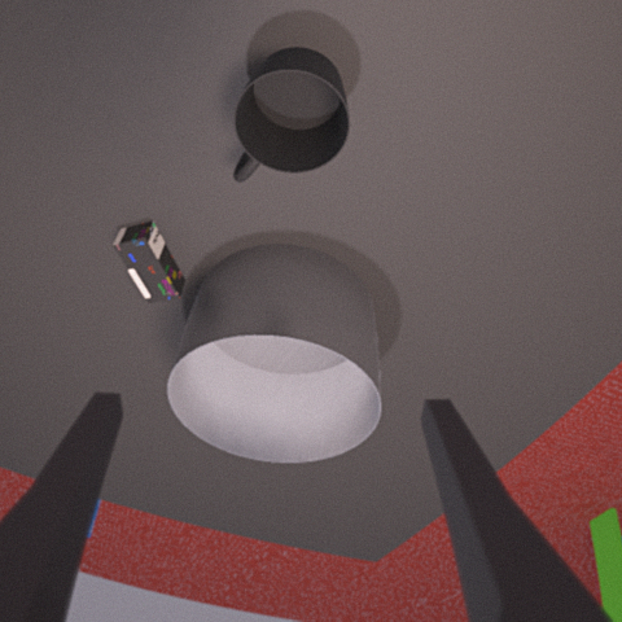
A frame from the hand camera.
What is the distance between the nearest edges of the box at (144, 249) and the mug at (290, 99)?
0.125m
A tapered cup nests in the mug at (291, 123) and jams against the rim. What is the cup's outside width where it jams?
0.084m
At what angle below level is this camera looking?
45°
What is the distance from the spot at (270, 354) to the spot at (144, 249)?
0.210m
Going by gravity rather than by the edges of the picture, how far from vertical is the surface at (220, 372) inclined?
3°
